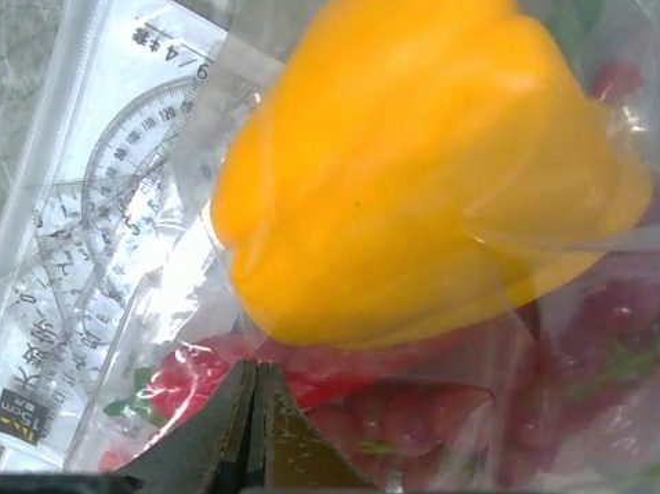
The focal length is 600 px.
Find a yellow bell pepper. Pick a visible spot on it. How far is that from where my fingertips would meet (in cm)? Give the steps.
Where the fingertips would meet: pixel (259, 370), depth: about 14.9 cm
Yellow bell pepper: pixel (425, 173), depth: about 9.9 cm
Forward = object depth - fingertip depth = 9.9 - 14.9 = -5.0 cm
Right of the fingertips: about 3.0 cm
Down from the fingertips: about -3.8 cm
Distance = sqrt(forward^2 + right^2 + down^2) = sqrt((-5.0)^2 + 3.0^2 + (-3.8)^2) = 7.0 cm
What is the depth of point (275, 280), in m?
0.116
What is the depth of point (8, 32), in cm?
16.9
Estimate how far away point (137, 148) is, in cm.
17.7
